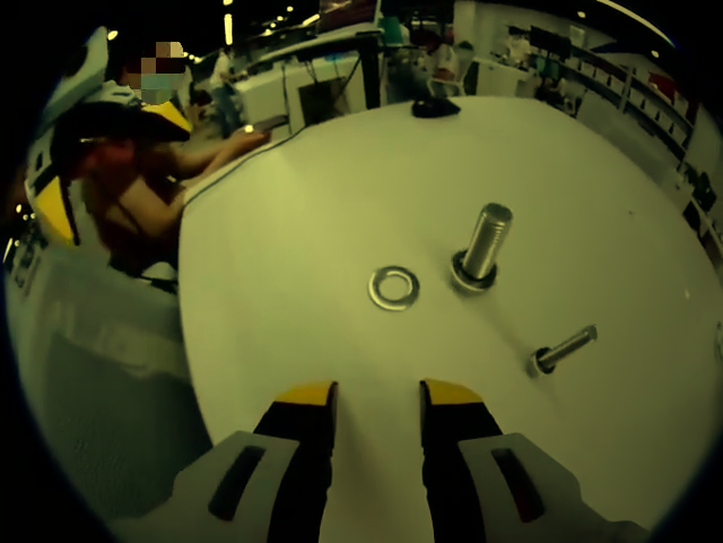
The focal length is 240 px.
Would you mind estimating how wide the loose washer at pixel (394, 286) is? 3.7 cm.
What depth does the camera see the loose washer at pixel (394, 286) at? 17.3 cm.
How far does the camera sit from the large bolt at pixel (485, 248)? 13.3 cm.
